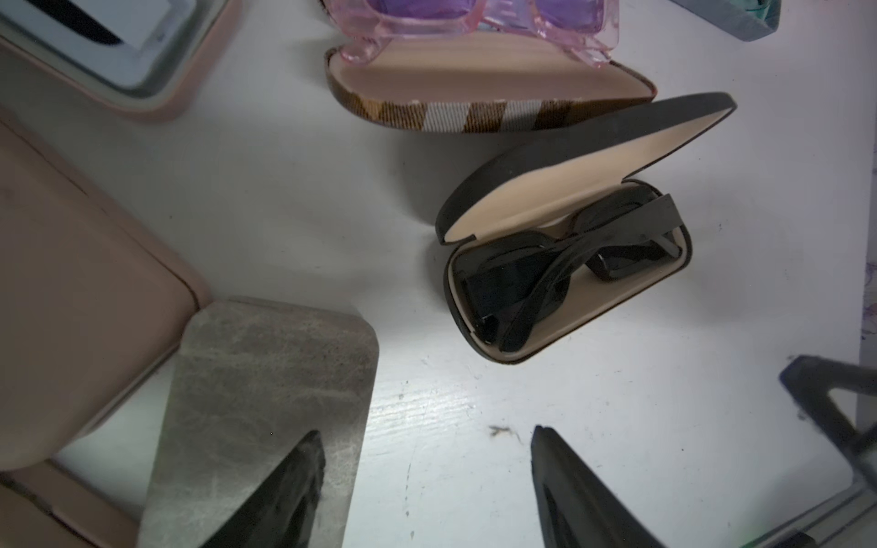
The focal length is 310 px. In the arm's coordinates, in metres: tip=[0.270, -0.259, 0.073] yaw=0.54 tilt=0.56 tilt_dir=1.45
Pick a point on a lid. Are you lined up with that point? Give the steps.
Lid: at (534, 183)
Where the gripper would land: (389, 371)
Error right in the image ≈ 0.048 m
Error up in the image ≈ 0.082 m
Image right, in the arm's axes = (cos(yaw), sin(yaw)) = (cos(0.54), sin(0.54)) = (0.858, 0.514)
Image up, in the arm's axes = (-sin(yaw), cos(yaw)) = (-0.514, 0.858)
Move = error right * image right + error up * image up = 0.048 * (0.858, 0.514) + 0.082 * (-0.514, 0.858) = (-0.001, 0.095) m
Goal = tip + move = (0.270, -0.259) + (-0.001, 0.095) = (0.269, -0.164) m
Distance to move = sqrt((-0.001)^2 + 0.095^2) = 0.095 m
Lined up (within 0.02 m)? 0.095 >= 0.02, so no
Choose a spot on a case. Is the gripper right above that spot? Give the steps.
Case: at (479, 82)
Where the gripper would land: (389, 371)
Error right in the image ≈ 0.030 m
Error up in the image ≈ 0.121 m
Image right, in the arm's axes = (cos(yaw), sin(yaw)) = (cos(0.54), sin(0.54)) = (0.858, 0.514)
Image up, in the arm's axes = (-sin(yaw), cos(yaw)) = (-0.514, 0.858)
Move = error right * image right + error up * image up = 0.030 * (0.858, 0.514) + 0.121 * (-0.514, 0.858) = (-0.036, 0.119) m
Goal = tip + move = (0.270, -0.259) + (-0.036, 0.119) = (0.234, -0.140) m
Distance to move = sqrt((-0.036)^2 + 0.119^2) = 0.124 m
Lined up (within 0.02 m)? 0.124 >= 0.02, so no
